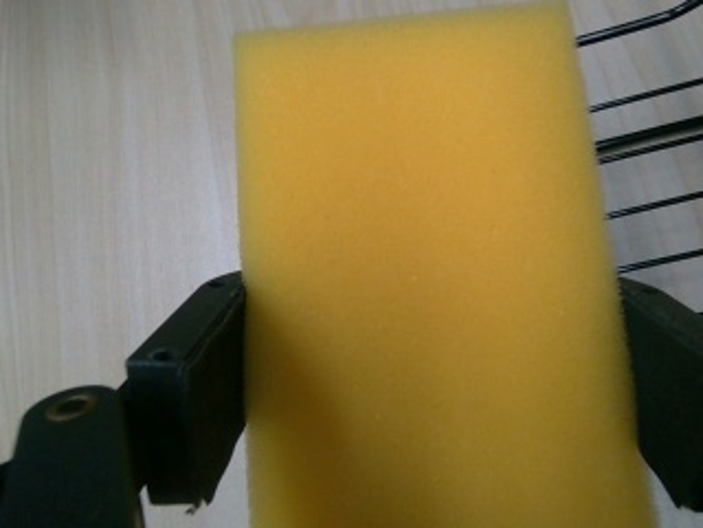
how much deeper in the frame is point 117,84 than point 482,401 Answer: 16.1 cm
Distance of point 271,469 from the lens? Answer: 8.1 cm
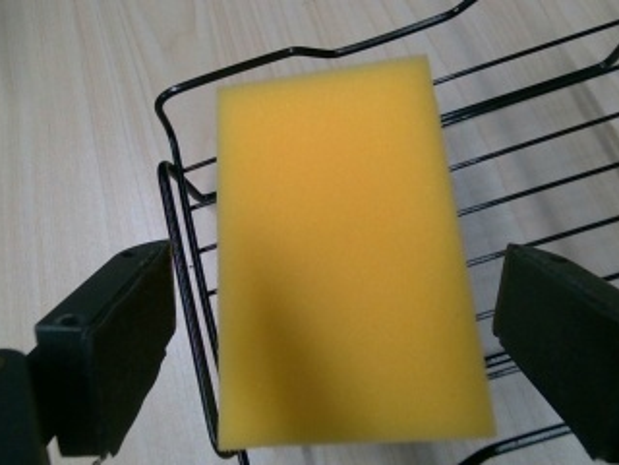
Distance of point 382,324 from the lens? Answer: 11.1 cm
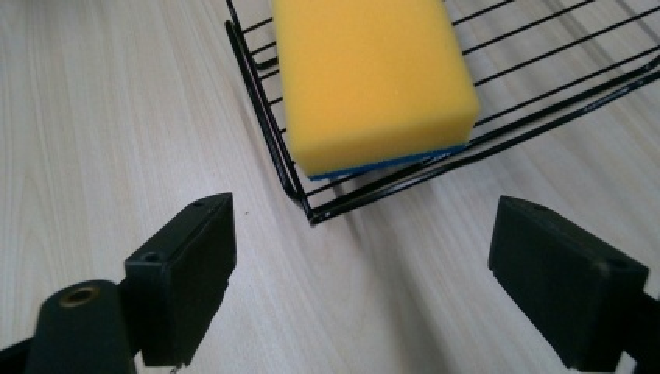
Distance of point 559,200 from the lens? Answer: 16.5 cm
